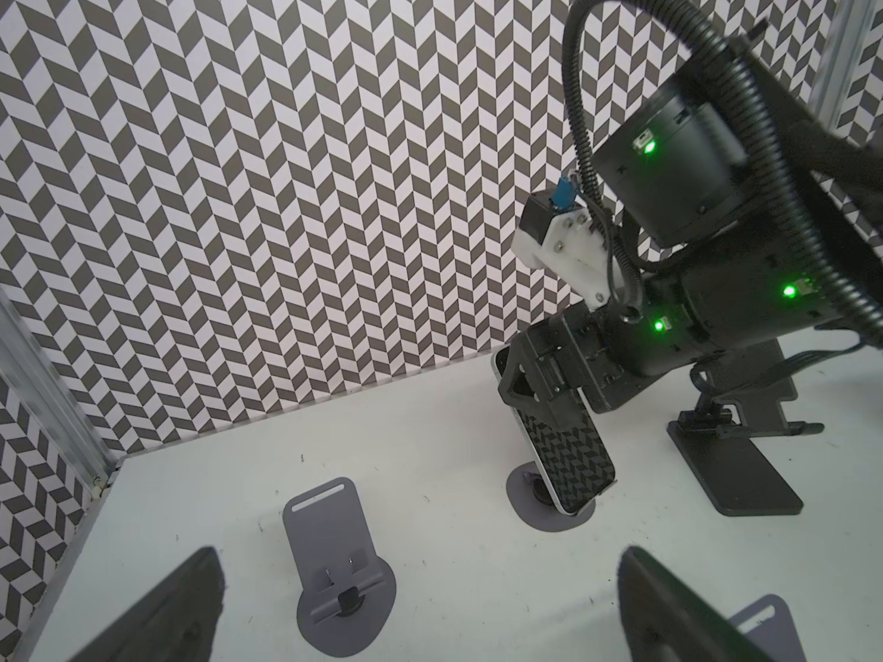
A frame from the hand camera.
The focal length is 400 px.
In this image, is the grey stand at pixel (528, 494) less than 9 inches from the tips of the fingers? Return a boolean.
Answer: false
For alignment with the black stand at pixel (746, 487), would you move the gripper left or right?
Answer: right
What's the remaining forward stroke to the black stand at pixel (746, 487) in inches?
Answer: 8.1 inches
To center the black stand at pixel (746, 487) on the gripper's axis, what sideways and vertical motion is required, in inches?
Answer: right by 12.5 inches, then down by 7.8 inches
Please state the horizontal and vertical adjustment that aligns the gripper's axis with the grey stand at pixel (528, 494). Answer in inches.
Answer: right by 5.0 inches, then down by 9.2 inches
